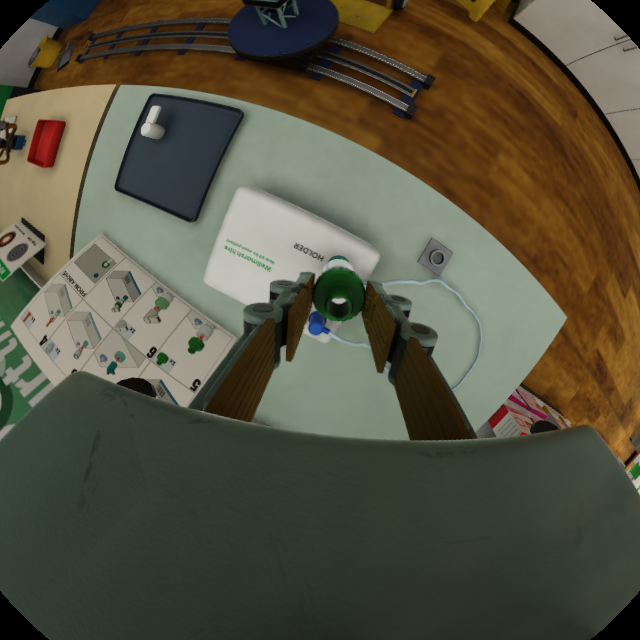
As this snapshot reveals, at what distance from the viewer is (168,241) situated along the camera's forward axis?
1.355ft

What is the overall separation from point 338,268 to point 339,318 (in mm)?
47

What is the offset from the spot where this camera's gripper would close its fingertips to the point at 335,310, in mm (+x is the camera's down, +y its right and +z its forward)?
(6, -2, 6)

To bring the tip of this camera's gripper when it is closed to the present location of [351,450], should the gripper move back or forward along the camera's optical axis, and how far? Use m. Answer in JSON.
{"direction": "back", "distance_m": 0.170}

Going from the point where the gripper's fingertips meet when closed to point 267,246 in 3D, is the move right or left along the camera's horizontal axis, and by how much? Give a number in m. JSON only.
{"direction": "left", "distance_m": 0.085}

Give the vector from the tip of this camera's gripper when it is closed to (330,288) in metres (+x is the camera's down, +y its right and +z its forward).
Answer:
(-0.013, -0.006, 0.007)

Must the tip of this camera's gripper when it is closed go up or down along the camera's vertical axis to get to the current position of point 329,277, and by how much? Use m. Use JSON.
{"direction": "up", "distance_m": 0.021}

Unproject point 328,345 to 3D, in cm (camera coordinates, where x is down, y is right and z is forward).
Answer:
(4.8, 1.6, 47.6)

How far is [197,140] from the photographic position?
331 millimetres

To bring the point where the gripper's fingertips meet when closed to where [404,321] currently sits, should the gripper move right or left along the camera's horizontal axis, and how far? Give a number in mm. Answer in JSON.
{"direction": "right", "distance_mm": 34}

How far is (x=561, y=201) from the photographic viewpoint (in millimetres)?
906

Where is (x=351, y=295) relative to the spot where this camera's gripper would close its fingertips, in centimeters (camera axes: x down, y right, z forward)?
(-0.6, 1.0, 0.2)

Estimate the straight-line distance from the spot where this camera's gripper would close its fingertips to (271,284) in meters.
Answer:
0.058

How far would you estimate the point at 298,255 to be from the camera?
1.068 feet

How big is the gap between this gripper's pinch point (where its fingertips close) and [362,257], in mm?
145

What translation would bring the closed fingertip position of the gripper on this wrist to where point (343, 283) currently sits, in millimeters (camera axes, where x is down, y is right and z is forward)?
(-17, 4, 7)

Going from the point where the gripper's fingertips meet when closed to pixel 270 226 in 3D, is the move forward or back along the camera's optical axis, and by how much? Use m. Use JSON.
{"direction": "forward", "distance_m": 0.113}

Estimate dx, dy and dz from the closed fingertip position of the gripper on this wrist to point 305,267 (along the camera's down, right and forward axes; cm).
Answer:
(-5.7, -3.4, 13.2)

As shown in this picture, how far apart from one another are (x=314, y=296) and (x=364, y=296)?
42mm
